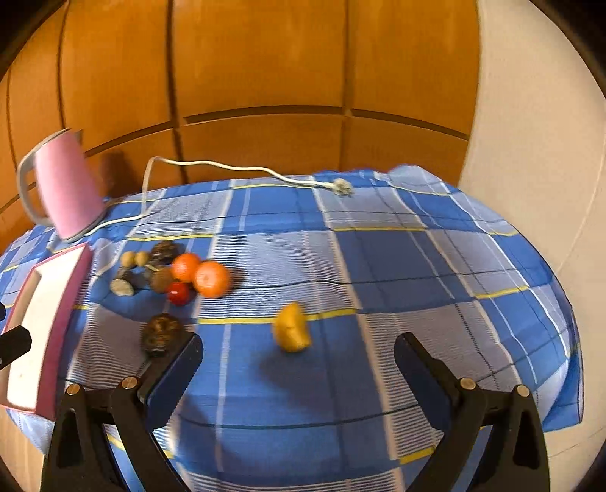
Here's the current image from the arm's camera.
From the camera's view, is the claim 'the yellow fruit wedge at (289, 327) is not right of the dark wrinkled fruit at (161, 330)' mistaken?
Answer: yes
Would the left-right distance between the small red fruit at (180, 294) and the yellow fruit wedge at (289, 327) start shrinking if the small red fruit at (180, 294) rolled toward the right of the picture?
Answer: yes
